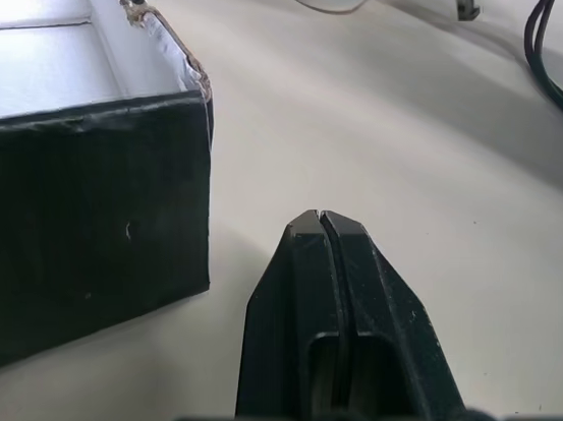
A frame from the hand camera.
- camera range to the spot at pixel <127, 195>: 0.081 metres
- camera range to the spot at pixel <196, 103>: 0.074 metres
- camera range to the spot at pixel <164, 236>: 0.095 metres
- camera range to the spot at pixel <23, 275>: 0.082 metres
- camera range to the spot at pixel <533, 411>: 0.121 metres
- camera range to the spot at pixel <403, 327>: 0.062 metres
